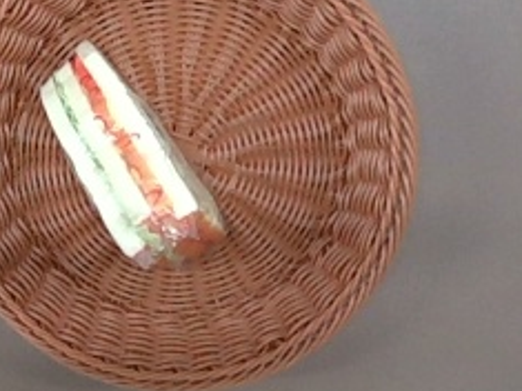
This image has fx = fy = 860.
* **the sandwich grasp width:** 55mm
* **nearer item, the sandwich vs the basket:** the sandwich
